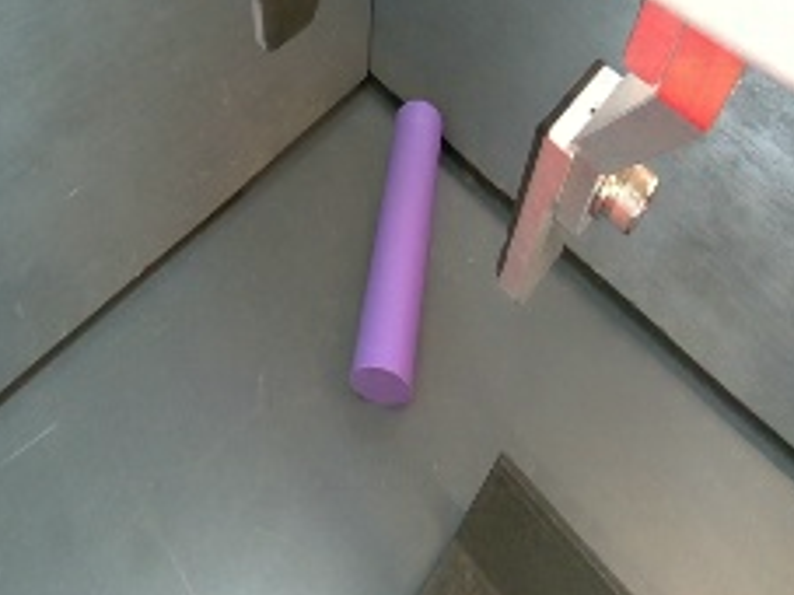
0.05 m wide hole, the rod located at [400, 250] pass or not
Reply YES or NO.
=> YES
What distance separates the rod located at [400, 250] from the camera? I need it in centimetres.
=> 30.9 cm
